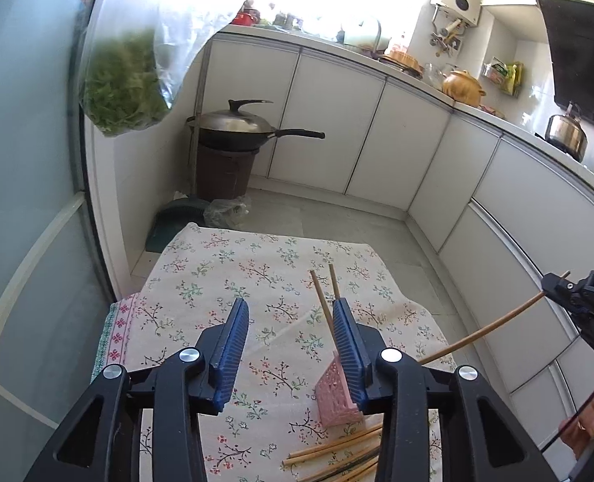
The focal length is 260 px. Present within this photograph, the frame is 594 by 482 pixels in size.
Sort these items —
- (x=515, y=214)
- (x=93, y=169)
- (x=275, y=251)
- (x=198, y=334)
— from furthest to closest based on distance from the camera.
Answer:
(x=515, y=214)
(x=275, y=251)
(x=198, y=334)
(x=93, y=169)

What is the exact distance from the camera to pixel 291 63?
3.017 ft

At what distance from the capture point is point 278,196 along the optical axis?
1311 mm

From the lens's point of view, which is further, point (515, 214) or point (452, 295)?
point (452, 295)

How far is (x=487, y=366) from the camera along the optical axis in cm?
70.4

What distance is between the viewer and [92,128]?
22.7 centimetres

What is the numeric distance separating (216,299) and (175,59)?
0.357 meters

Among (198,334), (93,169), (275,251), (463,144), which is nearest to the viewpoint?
(93,169)

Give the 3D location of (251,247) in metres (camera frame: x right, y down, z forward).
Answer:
(-0.094, 0.013, 0.533)

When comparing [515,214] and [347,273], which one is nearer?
[347,273]

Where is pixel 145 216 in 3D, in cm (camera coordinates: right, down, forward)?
(-49.7, -8.1, 76.2)

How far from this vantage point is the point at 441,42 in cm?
118.5

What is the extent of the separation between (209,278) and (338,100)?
38.07 inches

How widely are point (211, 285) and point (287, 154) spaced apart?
0.901 meters

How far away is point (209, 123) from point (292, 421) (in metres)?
0.871

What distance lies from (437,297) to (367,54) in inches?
53.15

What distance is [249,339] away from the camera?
1.216 feet

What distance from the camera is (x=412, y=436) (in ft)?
0.146

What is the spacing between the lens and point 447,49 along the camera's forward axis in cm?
122.8

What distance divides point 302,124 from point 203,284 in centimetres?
91.3

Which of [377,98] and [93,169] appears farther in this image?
[377,98]

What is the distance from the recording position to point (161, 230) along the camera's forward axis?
85.0 cm

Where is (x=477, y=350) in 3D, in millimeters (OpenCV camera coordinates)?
(709, 427, 788)
